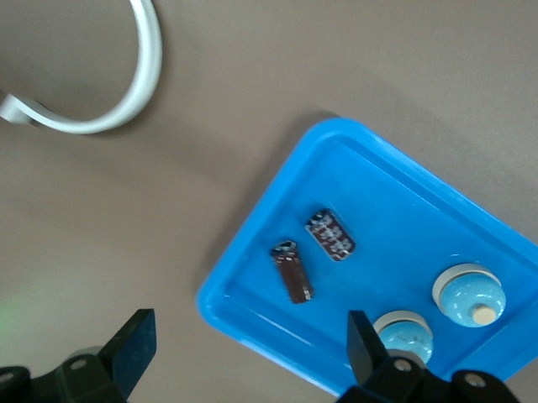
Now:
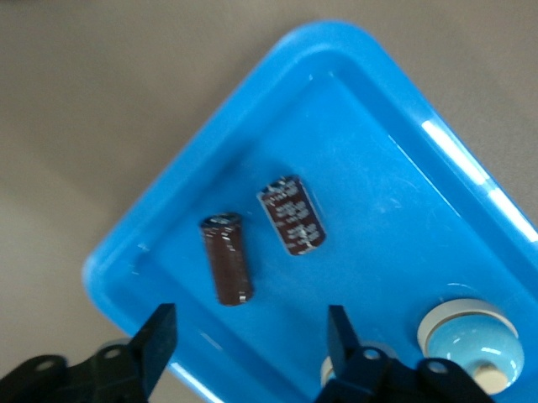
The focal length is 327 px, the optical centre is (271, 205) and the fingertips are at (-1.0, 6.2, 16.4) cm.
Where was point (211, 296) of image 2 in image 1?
[285, 299]
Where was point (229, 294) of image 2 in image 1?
[297, 296]
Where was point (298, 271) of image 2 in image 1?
[342, 271]
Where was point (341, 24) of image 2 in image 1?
[339, 121]
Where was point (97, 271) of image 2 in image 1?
[207, 301]
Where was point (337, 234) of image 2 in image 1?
[363, 241]
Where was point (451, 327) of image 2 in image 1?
[454, 285]
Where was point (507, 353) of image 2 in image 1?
[493, 296]
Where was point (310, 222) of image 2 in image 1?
[344, 238]
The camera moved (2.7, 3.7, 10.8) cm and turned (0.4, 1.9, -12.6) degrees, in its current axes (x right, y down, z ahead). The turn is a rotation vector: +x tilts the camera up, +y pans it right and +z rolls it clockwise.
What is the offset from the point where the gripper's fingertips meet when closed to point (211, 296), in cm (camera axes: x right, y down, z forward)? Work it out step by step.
Match in image 1: (285, 299)
Lens distortion: small
Corrected for the turn = (285, 299) rotated by (-0.4, -1.9, 12.6) degrees = (253, 301)
Parallax in x = 253 - 211 = 42 px
Pixels from centre = 253 - 271 = -18 px
Depth = (focal length * move right - pixels from centre * move ahead) / parallax = (327 * 2.7 - (-18) * 10.8) / 42 = (882.9 - (-194.4)) / 42 = 1077.3 / 42 = 25.6 cm
Right of the camera = (x - centre x) * depth / focal length = (211 - 271) * 25.6 / 327 = -4.7 cm
Down from the camera = (y - centre y) * depth / focal length = (296 - 205) * 25.6 / 327 = 7.1 cm
Offset = (right, down, depth) - fingertips = (-4.7, 7.1, 25.6) - (-1.0, 6.2, 16.4) = (-3.7, 0.9, 9.2) cm
Would closing now pinch that exact spot? no
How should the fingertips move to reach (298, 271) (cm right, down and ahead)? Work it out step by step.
Match in image 1: (342, 271)
Lens distortion: small
Corrected for the turn = (342, 271) rotated by (-0.4, -1.9, 12.6) degrees = (315, 286)
Parallax in x = 315 - 298 = 17 px
Pixels from centre = 315 - 271 = 44 px
Depth = (focal length * move right - pixels from centre * move ahead) / parallax = (327 * 2.7 - 44 * 10.8) / 17 = (882.9 - 475.2) / 17 = 407.7 / 17 = 24.0 cm
Right of the camera = (x - centre x) * depth / focal length = (298 - 271) * 24.0 / 327 = 2.0 cm
Down from the camera = (y - centre y) * depth / focal length = (271 - 205) * 24.0 / 327 = 4.8 cm
Offset = (right, down, depth) - fingertips = (2.0, 4.8, 24.0) - (-1.0, 6.2, 16.4) = (3.0, -1.4, 7.6) cm
Would closing now pinch that exact spot? no
